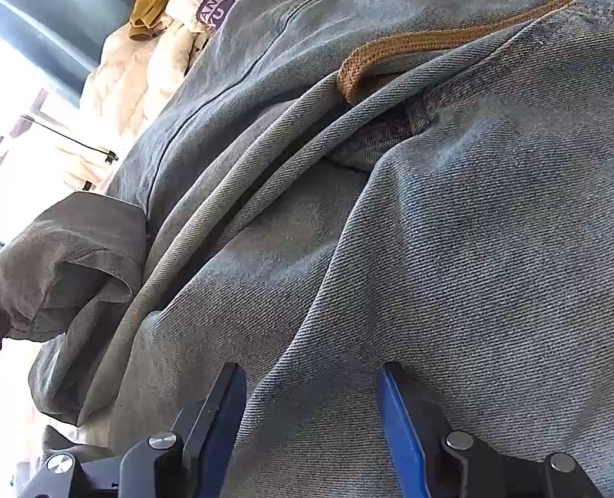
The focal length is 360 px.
[request] Is the point at <191, 439> less than 40 mm out from the lens?
A) No B) Yes
[reply] A) No
[request] The point at <498, 158> and the point at <191, 439>: distance?
A) 68 mm B) 37 mm C) 229 mm D) 124 mm
[reply] D) 124 mm
[request] Compute the depth of the point at <498, 158> in camera coordinates.
A) 188 mm B) 108 mm
[reply] B) 108 mm
[request] what depth is the point at <176, 201> at
A) 490 mm B) 248 mm
[reply] B) 248 mm
[request] Tell me the distance from the viewpoint to the point at <501, 248>.
A) 101 mm B) 50 mm
[reply] A) 101 mm
